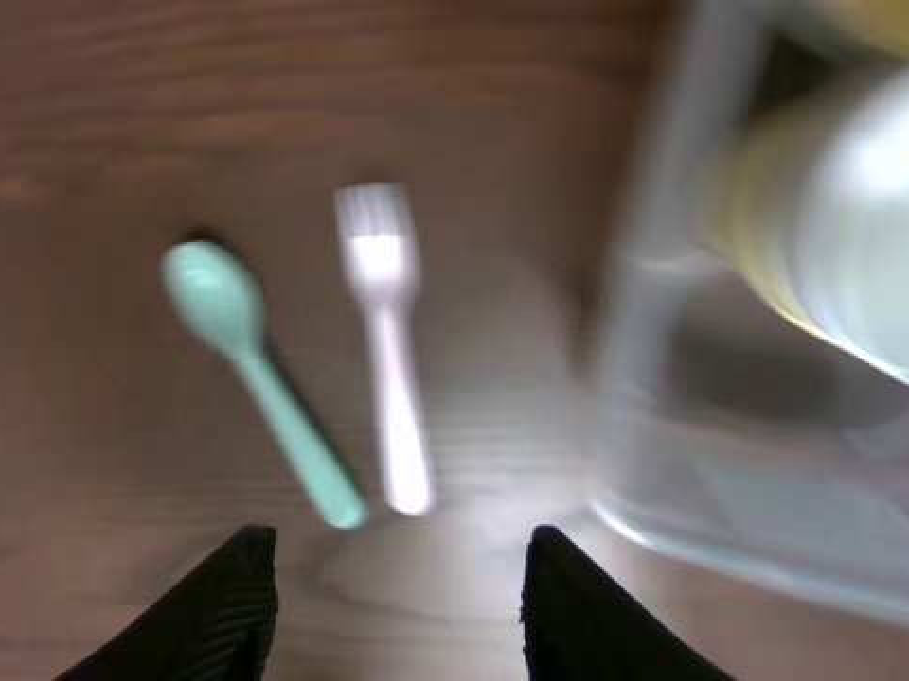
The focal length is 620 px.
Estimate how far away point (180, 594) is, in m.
0.071
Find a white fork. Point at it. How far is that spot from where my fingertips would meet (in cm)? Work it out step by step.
Where the fingertips would meet: at (381, 559), depth ≈ 9.5 cm
White fork: at (374, 209), depth ≈ 27.6 cm
Forward = object depth − fingertip depth = 27.6 − 9.5 = 18.1 cm
Right of the fingertips ≈ -0.5 cm
Down from the fingertips ≈ -9.3 cm
Total distance = √(forward² + right² + down²) = √(18.1² + (-0.5)² + (-9.3)²) = 20.4 cm
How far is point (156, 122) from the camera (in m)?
0.278
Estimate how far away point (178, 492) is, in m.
0.324
